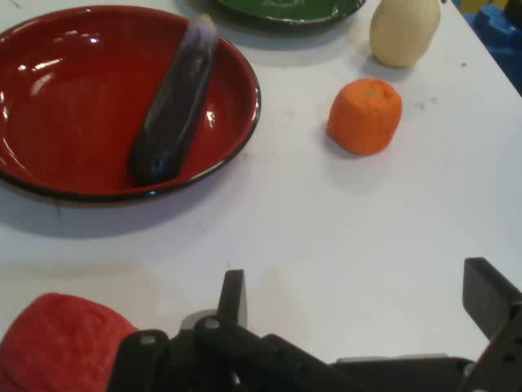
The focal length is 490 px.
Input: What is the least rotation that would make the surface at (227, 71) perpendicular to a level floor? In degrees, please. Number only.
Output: 33
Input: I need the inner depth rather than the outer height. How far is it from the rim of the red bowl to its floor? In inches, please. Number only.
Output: 1.3
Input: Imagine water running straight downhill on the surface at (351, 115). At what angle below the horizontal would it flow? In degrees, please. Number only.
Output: 75
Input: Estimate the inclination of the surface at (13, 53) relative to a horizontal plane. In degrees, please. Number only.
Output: 72
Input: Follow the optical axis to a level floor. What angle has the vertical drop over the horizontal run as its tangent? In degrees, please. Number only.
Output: 50
